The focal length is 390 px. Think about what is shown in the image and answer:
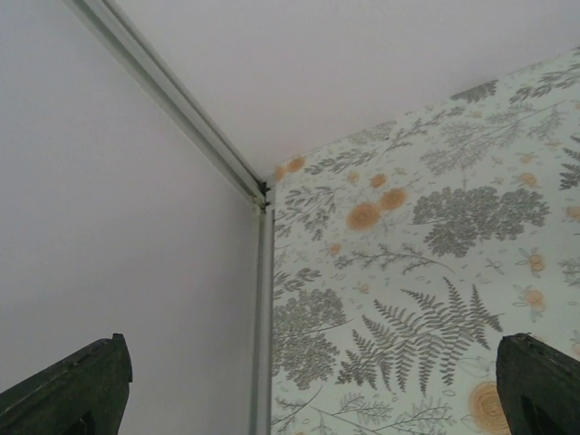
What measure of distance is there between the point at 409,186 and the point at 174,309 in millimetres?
294

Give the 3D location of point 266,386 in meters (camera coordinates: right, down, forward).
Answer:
(-0.024, 0.177, 0.412)

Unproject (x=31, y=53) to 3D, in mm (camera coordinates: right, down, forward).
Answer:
(-218, -139, 335)

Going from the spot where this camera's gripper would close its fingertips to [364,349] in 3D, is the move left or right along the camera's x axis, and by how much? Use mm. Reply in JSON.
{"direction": "right", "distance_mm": 67}

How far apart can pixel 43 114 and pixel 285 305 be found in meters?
0.297

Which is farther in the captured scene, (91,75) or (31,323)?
(91,75)

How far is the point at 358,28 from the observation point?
0.444m

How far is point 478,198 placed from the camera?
408 millimetres

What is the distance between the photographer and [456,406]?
31.1cm

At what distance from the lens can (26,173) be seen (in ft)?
0.981

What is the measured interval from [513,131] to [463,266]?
0.586 ft

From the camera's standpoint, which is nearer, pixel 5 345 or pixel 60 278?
pixel 5 345

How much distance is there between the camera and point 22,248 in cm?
27.8

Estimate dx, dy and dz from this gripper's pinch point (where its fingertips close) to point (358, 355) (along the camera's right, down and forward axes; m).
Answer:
(0.061, 0.098, 0.279)

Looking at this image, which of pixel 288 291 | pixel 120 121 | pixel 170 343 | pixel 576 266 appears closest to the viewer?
pixel 576 266

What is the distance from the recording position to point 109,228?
353mm

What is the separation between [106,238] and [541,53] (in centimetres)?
53.0

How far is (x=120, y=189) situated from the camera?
37.9 centimetres

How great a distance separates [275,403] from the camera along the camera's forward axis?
386 mm

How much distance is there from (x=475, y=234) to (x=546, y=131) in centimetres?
14.6

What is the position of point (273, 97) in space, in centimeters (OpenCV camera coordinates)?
(-2.2, -15.7, 51.5)

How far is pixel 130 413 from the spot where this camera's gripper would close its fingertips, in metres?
0.282

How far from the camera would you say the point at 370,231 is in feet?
1.481

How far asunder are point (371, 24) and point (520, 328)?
0.349 m

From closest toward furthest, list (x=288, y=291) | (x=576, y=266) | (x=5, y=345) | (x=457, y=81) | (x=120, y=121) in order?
(x=5, y=345) < (x=576, y=266) < (x=120, y=121) < (x=288, y=291) < (x=457, y=81)

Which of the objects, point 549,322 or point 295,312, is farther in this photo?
point 295,312

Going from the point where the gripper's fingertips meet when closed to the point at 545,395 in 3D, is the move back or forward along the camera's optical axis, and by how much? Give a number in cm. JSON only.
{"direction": "back", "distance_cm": 2.2}
